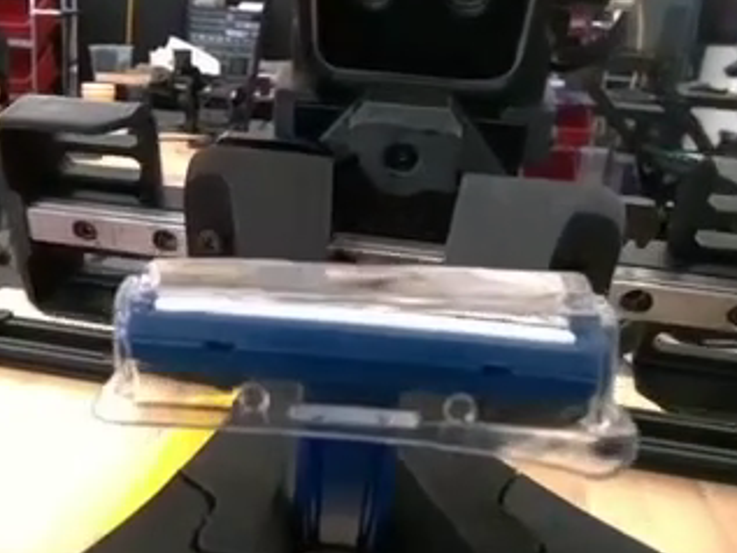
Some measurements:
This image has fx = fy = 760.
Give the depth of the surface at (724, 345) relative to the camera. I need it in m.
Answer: About 0.178 m from the camera.
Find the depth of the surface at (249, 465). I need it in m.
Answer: 0.077 m from the camera.
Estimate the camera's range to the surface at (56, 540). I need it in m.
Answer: 0.447 m, roughly.
